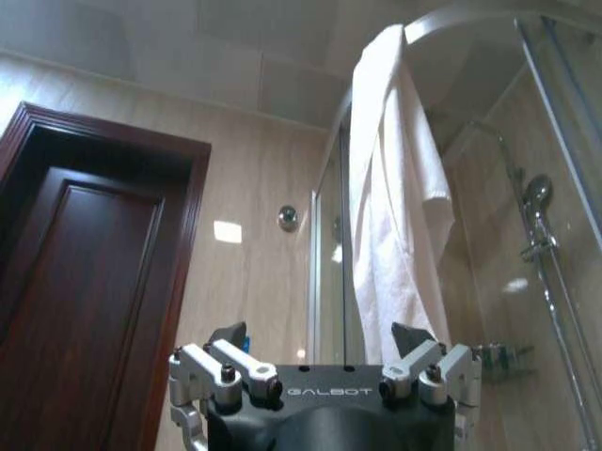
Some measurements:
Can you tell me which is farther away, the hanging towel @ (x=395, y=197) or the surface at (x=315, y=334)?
Probably the surface at (x=315, y=334).
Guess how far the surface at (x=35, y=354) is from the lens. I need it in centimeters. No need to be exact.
The depth is 105 centimeters.
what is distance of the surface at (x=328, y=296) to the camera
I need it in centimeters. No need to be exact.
I'd say 124 centimeters.
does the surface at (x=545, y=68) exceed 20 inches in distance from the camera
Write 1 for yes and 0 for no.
1
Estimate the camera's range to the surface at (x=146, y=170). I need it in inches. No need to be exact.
Roughly 54 inches from the viewpoint.
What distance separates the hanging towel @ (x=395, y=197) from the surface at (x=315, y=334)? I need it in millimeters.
Close to 641 millimeters.
